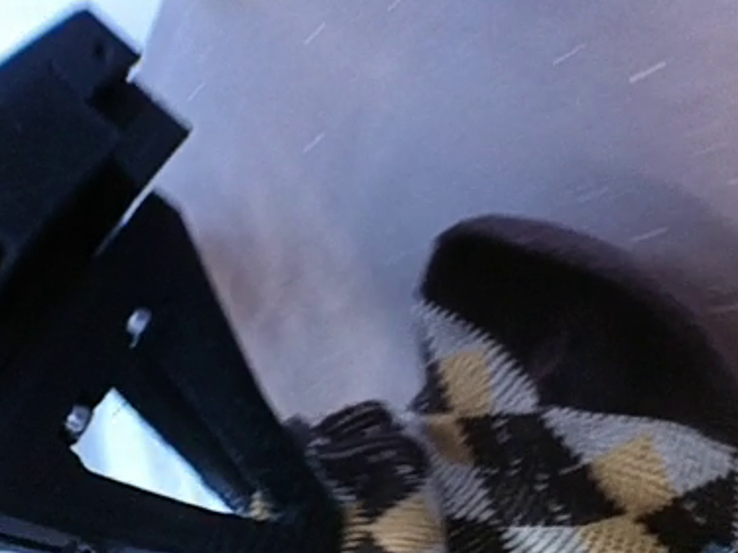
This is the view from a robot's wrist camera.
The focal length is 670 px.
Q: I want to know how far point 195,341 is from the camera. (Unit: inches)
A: 4.8 inches.
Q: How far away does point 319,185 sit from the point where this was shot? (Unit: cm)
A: 21.1 centimeters.
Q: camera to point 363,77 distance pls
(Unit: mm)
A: 198 millimeters.
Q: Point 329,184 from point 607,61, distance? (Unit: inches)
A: 4.1 inches.
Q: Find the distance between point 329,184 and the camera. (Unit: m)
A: 0.205 meters.
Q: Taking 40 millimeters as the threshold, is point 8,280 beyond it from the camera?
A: Yep.
